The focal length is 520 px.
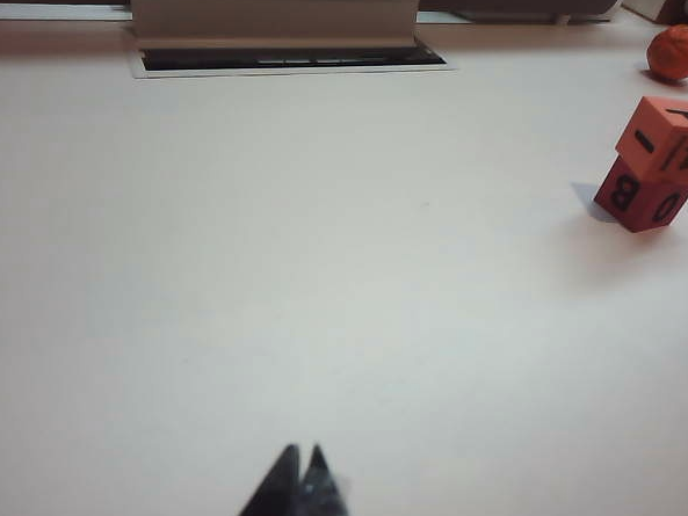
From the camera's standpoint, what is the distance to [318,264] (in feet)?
1.226

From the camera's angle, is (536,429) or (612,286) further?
(612,286)

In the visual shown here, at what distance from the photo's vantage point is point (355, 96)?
582mm

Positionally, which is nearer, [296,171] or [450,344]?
[450,344]

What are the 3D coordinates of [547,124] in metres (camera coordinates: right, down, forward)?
(0.233, -0.153, 0.601)

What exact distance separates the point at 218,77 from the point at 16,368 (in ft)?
1.256

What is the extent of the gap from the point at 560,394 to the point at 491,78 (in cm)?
48.2

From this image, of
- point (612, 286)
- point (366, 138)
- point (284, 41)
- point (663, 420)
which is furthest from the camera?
point (284, 41)

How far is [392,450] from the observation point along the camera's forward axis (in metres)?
0.278

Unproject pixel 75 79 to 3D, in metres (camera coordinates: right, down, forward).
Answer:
(-0.260, -0.174, 0.519)

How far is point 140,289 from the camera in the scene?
0.335 m

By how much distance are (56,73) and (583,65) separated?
26.90 inches

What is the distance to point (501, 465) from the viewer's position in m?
0.280

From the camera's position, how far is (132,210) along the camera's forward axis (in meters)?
0.390

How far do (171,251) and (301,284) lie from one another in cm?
9.2

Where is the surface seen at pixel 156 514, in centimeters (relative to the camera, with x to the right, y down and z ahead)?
(-8.4, 11.5, 24.0)

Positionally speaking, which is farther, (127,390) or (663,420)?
(663,420)

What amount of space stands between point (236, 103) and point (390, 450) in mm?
382

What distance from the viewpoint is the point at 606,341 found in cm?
35.8

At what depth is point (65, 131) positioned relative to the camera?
1.478ft

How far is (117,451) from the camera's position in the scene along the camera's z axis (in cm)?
25.8

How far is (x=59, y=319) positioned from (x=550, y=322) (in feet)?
1.025

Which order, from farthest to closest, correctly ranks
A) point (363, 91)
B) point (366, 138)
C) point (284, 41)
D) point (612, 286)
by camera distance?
point (284, 41) > point (363, 91) > point (366, 138) > point (612, 286)
